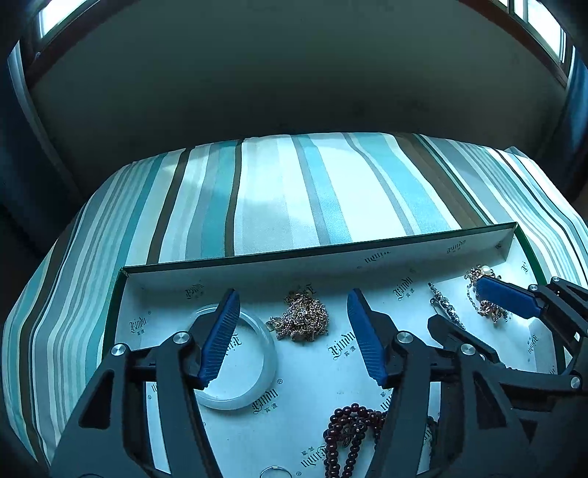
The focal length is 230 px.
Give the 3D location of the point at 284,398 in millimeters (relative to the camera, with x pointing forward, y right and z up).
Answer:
(110, -6, -96)

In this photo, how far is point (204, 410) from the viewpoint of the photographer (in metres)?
0.103

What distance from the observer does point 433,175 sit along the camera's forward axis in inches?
9.50

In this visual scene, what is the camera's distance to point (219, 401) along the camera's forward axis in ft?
0.330

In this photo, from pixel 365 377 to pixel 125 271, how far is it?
0.175 meters

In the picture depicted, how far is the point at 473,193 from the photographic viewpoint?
22.5 cm

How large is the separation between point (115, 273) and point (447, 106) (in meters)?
0.822

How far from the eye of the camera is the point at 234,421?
0.100 m

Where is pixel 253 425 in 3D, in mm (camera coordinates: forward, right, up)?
(99, -24, -112)

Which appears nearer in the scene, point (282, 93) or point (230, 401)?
point (230, 401)

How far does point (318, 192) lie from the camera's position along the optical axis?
0.208m

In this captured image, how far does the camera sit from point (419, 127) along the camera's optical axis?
1.761 feet

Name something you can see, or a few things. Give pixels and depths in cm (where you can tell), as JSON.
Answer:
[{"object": "white bangle", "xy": [263, 371]}, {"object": "tangled gold chain", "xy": [301, 321]}, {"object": "small ring", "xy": [273, 472]}, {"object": "shallow box", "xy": [323, 262], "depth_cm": 13.6}]

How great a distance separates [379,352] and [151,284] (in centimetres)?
14.9

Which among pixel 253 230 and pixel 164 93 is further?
pixel 164 93

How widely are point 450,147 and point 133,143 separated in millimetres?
723

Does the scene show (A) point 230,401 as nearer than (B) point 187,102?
Yes

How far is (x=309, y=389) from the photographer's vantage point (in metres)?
0.112
